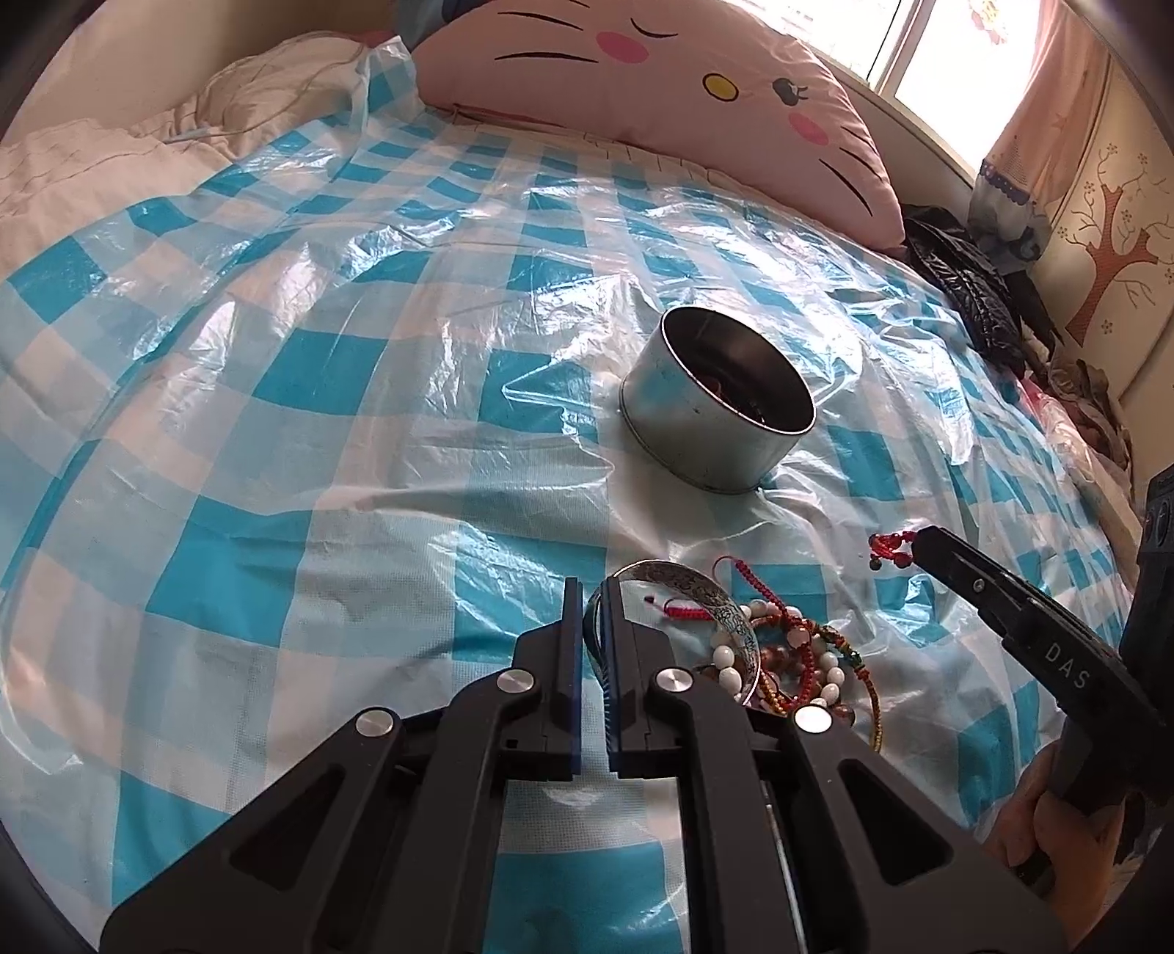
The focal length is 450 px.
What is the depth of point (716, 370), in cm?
26.1
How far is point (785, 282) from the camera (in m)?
0.445
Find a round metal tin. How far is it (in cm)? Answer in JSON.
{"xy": [715, 400], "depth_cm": 18.9}
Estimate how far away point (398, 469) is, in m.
0.167
